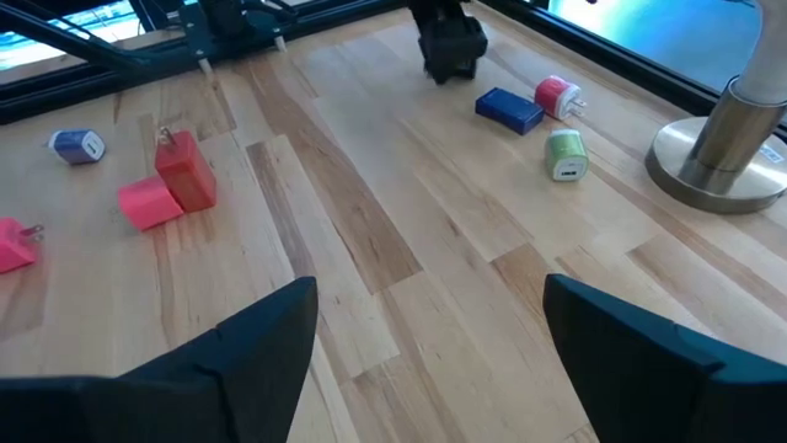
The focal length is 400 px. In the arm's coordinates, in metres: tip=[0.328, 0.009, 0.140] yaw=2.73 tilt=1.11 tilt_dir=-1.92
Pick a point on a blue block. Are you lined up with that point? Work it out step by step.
Blue block: pixel (501, 105)
Where the gripper would land if it went straight down: (460, 440)
Gap right in the image ≈ 0.071 m
Gap up in the image ≈ 0.297 m
Image right, in the arm's axes = (cos(yaw), sin(yaw)) = (cos(2.73), sin(2.73)) = (-0.916, 0.400)
Image up, in the arm's axes = (-sin(yaw), cos(yaw)) = (-0.400, -0.916)
Move = gap right · image right + gap up · image up = 0.071 · (-0.916, 0.400) + 0.297 · (-0.400, -0.916) = (-0.184, -0.244) m
Goal = tip + move = (0.328, 0.009) + (-0.184, -0.244) = (0.144, -0.235) m
Length of the move = √((-0.184)² + (-0.244)²) = 0.306 m
Lined up (within 0.02 m)? 0.306 ≥ 0.02, so no
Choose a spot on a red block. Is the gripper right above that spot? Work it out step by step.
Red block: pixel (181, 165)
Where the gripper would land if it went straight down: (460, 440)
Gap right in the image ≈ -0.207 m
Gap up in the image ≈ 0.195 m
Image right, in the arm's axes = (cos(yaw), sin(yaw)) = (cos(2.73), sin(2.73)) = (-0.916, 0.400)
Image up, in the arm's axes = (-sin(yaw), cos(yaw)) = (-0.400, -0.916)
Move = gap right · image right + gap up · image up = -0.207 · (-0.916, 0.400) + 0.195 · (-0.400, -0.916) = (0.112, -0.261) m
Goal = tip + move = (0.328, 0.009) + (0.112, -0.261) = (0.440, -0.252) m
Length of the move = √(0.112² + (-0.261)²) = 0.284 m
Lined up (within 0.02 m)? 0.284 ≥ 0.02, so no
